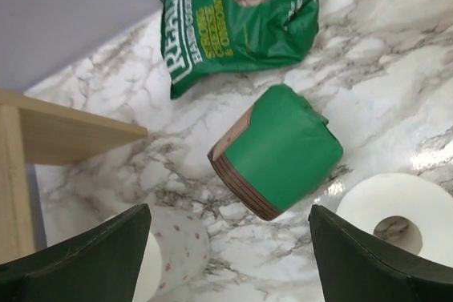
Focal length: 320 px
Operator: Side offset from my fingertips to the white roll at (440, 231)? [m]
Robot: 0.163 to the right
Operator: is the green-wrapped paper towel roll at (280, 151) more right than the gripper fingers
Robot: yes
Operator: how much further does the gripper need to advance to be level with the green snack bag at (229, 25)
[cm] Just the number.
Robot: 32.7
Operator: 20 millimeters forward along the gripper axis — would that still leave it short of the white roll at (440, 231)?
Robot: yes
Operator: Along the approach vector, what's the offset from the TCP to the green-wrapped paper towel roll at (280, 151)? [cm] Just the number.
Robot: 12.4
